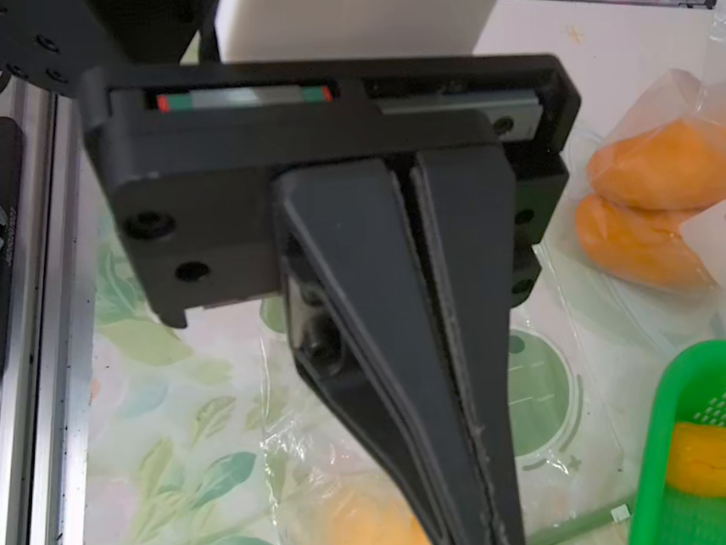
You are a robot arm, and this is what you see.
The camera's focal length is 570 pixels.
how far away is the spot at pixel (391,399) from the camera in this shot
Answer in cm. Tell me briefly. About 10.2 centimetres from the camera.
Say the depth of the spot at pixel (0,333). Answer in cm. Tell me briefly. Approximately 46.3 centimetres.
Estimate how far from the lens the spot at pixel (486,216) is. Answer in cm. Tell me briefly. Roughly 10.9 centimetres from the viewpoint.
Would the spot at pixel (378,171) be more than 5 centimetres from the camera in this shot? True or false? True
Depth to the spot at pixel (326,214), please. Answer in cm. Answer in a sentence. The depth is 10.5 centimetres.
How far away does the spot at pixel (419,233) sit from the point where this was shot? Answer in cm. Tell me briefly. 11.2 centimetres from the camera.
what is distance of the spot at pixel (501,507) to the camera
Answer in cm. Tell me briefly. 9.4 centimetres from the camera.
